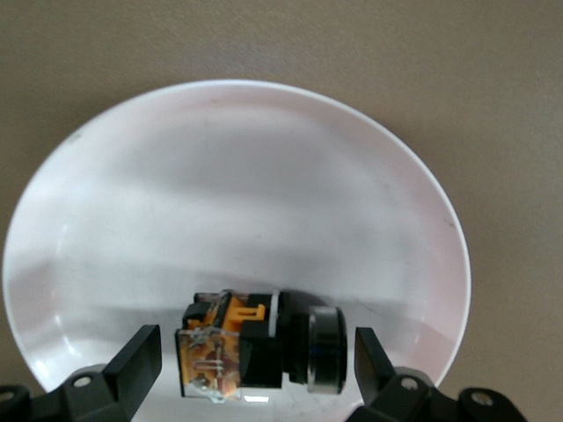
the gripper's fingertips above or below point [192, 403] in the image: above
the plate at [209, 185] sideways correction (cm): left by 2
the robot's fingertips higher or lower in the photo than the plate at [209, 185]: lower
